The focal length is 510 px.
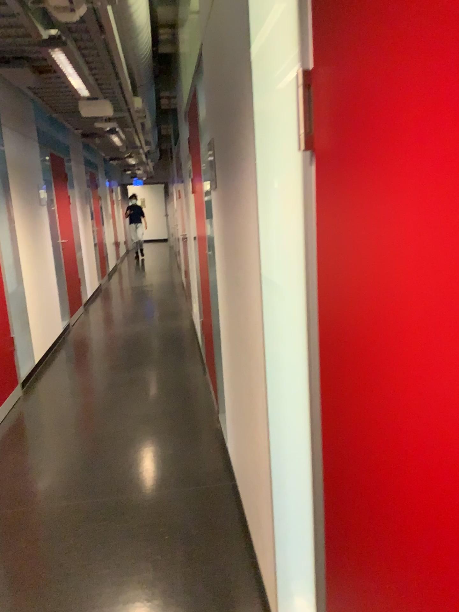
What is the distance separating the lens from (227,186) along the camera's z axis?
5.71ft

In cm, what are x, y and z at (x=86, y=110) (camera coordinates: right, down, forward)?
(-119, -159, 426)

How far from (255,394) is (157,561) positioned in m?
0.88

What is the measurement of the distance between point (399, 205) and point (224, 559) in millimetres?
1918

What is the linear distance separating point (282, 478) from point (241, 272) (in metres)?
0.70

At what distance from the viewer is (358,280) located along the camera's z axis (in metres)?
0.66

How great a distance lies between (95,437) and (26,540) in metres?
0.98

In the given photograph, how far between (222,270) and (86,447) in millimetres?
1736

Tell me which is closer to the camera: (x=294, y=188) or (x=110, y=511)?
(x=294, y=188)

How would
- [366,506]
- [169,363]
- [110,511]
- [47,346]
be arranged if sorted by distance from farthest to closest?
[47,346] > [169,363] > [110,511] > [366,506]

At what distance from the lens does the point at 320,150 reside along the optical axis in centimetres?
77

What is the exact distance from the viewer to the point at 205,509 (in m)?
2.41

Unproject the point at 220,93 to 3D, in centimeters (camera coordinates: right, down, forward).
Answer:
(-4, -90, 222)

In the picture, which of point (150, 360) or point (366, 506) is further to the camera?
point (150, 360)

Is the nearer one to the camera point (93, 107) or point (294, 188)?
point (294, 188)

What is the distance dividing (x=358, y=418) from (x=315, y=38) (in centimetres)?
55

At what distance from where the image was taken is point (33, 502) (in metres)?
2.53

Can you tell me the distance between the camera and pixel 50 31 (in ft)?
8.49

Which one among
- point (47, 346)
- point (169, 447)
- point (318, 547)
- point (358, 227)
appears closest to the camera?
point (358, 227)

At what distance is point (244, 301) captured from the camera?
70.0 inches

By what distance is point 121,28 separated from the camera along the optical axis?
3318mm

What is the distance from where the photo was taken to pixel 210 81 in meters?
2.44

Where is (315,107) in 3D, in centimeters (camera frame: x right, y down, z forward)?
(13, -29, 78)
